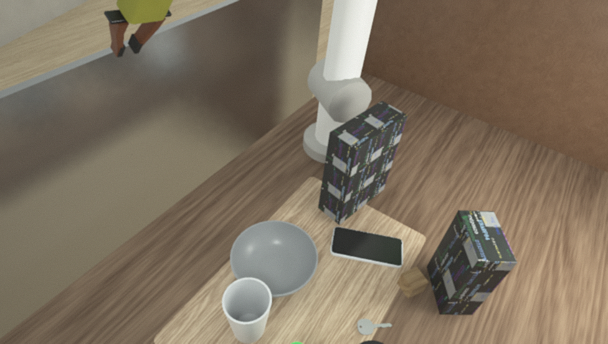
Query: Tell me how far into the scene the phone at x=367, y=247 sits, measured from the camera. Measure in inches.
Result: About 30.5 inches from the camera.
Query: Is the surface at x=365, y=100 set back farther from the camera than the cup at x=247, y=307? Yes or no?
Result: Yes.
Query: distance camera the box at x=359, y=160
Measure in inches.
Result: Approximately 27.6 inches.
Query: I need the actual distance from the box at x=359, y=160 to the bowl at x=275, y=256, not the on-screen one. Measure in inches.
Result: Close to 9.8 inches.
